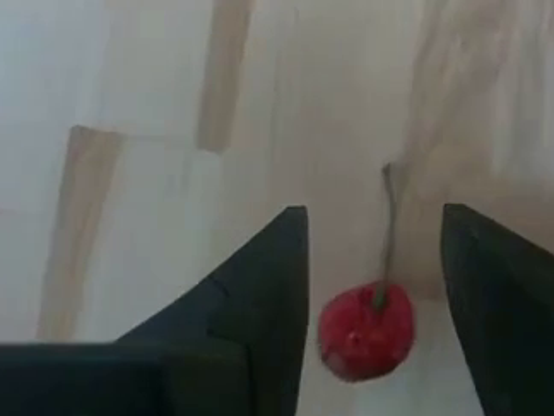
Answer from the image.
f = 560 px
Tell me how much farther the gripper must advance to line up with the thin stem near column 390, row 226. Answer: 2.2 cm
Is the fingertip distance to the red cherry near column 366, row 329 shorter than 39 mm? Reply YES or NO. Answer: YES
